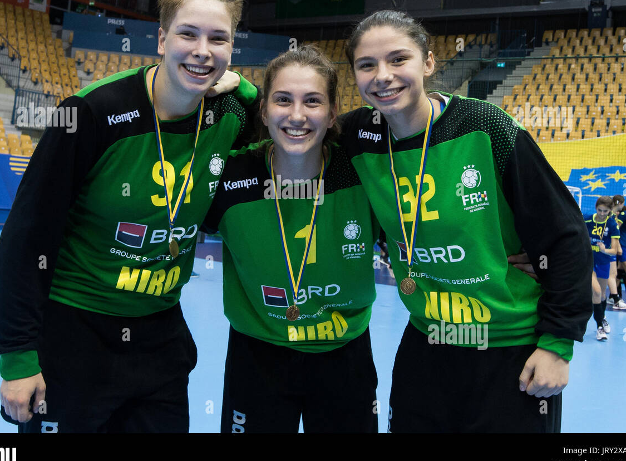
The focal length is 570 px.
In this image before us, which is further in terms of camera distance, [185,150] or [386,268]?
[386,268]

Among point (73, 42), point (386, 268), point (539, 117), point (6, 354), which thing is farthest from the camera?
point (73, 42)

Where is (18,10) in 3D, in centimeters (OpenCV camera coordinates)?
(-1000, -745, 1888)

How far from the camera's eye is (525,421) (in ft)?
6.10

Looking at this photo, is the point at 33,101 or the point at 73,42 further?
the point at 73,42

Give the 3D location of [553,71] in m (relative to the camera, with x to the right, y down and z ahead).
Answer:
(6.66, -4.40, 15.94)

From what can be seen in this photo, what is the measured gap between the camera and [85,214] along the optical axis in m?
2.01

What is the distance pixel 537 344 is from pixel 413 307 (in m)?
0.41

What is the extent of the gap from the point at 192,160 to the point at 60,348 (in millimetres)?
810

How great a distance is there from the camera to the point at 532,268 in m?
1.95

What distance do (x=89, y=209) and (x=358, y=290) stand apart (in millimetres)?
1046

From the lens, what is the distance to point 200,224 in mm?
2246

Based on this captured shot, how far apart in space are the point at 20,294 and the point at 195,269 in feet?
26.4

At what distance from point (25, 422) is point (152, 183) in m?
0.91

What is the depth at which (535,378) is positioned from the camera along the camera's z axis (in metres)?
1.81

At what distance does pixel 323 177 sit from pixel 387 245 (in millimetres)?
368

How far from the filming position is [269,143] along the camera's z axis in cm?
232

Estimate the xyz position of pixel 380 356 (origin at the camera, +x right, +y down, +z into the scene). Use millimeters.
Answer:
(610, 1141, 5237)

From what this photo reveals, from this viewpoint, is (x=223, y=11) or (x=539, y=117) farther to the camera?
(x=539, y=117)

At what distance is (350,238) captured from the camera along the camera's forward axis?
7.28 ft

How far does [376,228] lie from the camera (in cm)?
227

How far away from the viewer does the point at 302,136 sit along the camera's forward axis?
2138mm

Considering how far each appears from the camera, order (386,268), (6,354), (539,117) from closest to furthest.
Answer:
1. (6,354)
2. (386,268)
3. (539,117)
